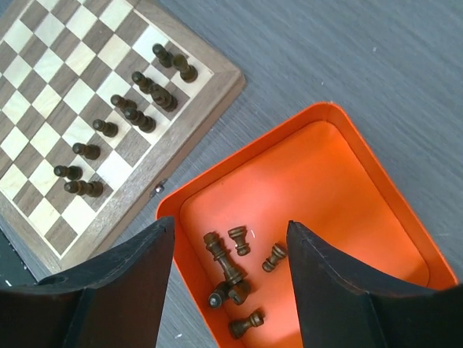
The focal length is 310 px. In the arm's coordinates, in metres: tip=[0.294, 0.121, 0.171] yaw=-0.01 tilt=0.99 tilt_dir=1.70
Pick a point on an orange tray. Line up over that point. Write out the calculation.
Orange tray: pixel (310, 172)
Going straight down, the gripper lands at: (265, 223)
Offset right in the image ~ 0.044 m
Offset up in the image ~ 0.049 m
Image right, in the arm's axes = (cos(yaw), sin(yaw)) = (cos(-0.01), sin(-0.01)) = (1.000, -0.010)
Image up, in the arm's axes = (-sin(yaw), cos(yaw)) = (0.010, 1.000)
Move = offset right * image right + offset up * image up = 0.044 * (1.000, -0.010) + 0.049 * (0.010, 1.000) = (0.044, 0.049) m
Goal = tip + move = (0.294, 0.121) + (0.044, 0.049) = (0.338, 0.170) m
Length of the move = sqrt(0.044**2 + 0.049**2) = 0.066 m
Already lined up (within 0.02 m)? 0.066 >= 0.02, so no
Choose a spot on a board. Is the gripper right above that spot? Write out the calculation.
Board: pixel (58, 57)
Going straight down, the gripper lands at: (265, 223)
Offset right in the image ~ -0.228 m
Offset up in the image ~ 0.183 m
Image right, in the arm's axes = (cos(yaw), sin(yaw)) = (cos(-0.01), sin(-0.01)) = (1.000, -0.010)
Image up, in the arm's axes = (-sin(yaw), cos(yaw)) = (0.010, 1.000)
Move = offset right * image right + offset up * image up = -0.228 * (1.000, -0.010) + 0.183 * (0.010, 1.000) = (-0.226, 0.185) m
Goal = tip + move = (0.294, 0.121) + (-0.226, 0.185) = (0.068, 0.306) m
Length of the move = sqrt((-0.226)**2 + 0.185**2) = 0.292 m
Lined up (within 0.02 m)? 0.292 >= 0.02, so no
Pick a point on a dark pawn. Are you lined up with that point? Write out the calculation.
Dark pawn: pixel (188, 71)
Going straight down, the gripper lands at: (265, 223)
Offset right in the image ~ -0.068 m
Offset up in the image ~ 0.143 m
Image right, in the arm's axes = (cos(yaw), sin(yaw)) = (cos(-0.01), sin(-0.01)) = (1.000, -0.010)
Image up, in the arm's axes = (-sin(yaw), cos(yaw)) = (0.010, 1.000)
Move = offset right * image right + offset up * image up = -0.068 * (1.000, -0.010) + 0.143 * (0.010, 1.000) = (-0.067, 0.144) m
Goal = tip + move = (0.294, 0.121) + (-0.067, 0.144) = (0.227, 0.265) m
Length of the move = sqrt((-0.067)**2 + 0.144**2) = 0.159 m
Lined up (within 0.02 m)? 0.159 >= 0.02, so no
